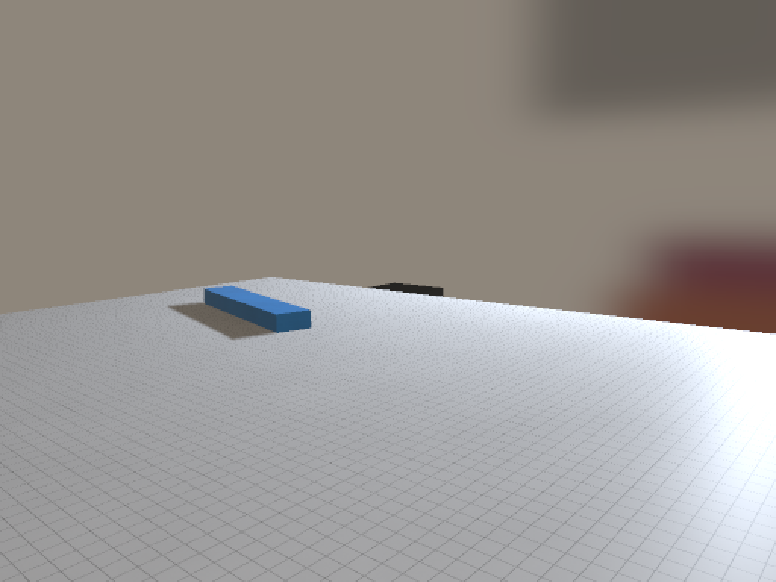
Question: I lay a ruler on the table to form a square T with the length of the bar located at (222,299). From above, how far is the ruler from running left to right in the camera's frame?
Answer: ~34 degrees

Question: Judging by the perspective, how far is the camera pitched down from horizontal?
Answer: ~9 degrees

